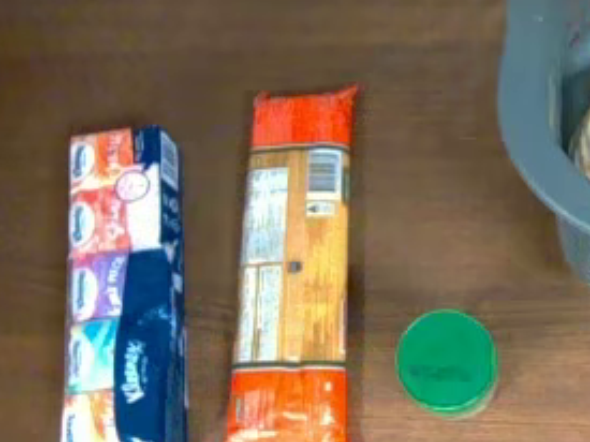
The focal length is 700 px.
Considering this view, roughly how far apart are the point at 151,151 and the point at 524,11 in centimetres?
37.7

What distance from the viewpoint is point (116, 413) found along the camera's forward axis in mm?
520

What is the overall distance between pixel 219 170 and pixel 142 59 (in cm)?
15.0

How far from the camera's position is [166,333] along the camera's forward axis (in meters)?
0.553

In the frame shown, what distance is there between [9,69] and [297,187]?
342 millimetres

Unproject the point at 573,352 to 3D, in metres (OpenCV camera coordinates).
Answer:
(0.208, 0.100, 0.493)

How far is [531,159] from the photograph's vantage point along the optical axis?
0.872ft

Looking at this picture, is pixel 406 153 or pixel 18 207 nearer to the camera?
pixel 406 153

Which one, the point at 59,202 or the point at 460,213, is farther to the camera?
the point at 59,202

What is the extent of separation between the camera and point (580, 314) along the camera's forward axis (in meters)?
0.501

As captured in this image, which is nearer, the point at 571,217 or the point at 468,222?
the point at 571,217

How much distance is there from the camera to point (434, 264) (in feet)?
1.803

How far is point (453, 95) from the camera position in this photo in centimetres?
59.8

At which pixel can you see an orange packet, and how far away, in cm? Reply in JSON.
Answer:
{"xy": [292, 307], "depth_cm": 54.1}

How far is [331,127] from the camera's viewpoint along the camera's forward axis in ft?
1.929

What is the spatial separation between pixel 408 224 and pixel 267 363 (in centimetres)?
15.7

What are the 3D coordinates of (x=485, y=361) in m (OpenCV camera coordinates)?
(0.121, 0.090, 0.429)

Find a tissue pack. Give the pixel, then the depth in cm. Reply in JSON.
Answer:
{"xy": [125, 292], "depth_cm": 55.8}

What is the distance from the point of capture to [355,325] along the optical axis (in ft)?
1.812
